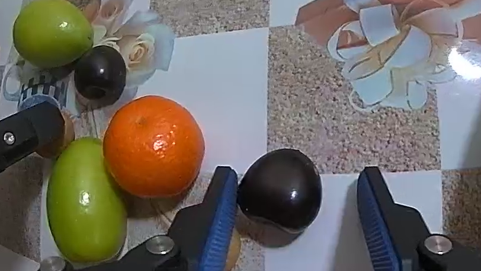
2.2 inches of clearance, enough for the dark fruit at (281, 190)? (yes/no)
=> yes
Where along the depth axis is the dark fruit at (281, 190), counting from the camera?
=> 4.5 inches
